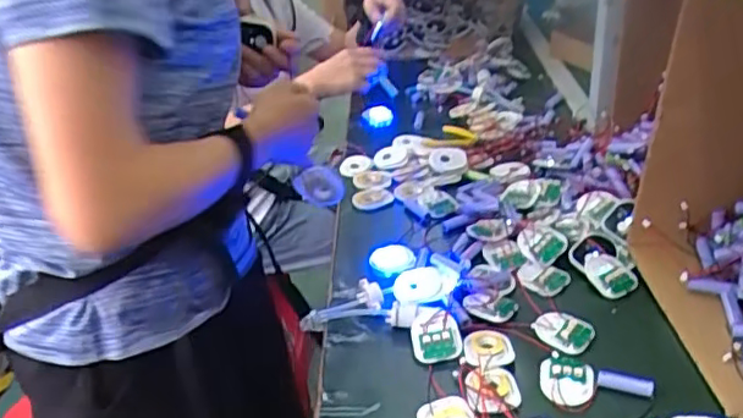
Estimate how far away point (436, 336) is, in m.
0.72
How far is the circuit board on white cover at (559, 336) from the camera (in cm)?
72.1
